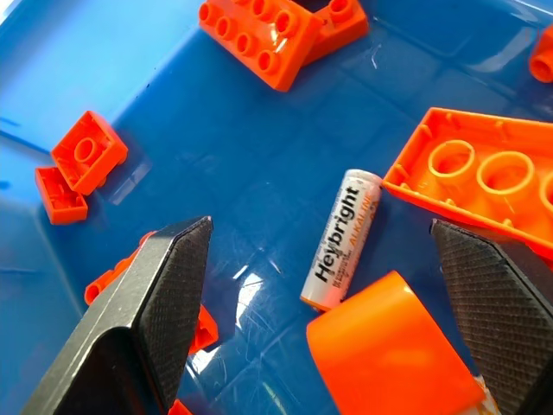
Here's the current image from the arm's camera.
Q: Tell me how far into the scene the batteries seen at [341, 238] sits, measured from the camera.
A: Approximately 0.122 meters.
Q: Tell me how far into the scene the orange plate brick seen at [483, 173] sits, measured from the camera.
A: Approximately 0.103 meters.
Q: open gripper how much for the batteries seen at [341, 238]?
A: roughly 0.014 meters
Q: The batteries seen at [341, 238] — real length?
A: Approximately 0.052 meters.
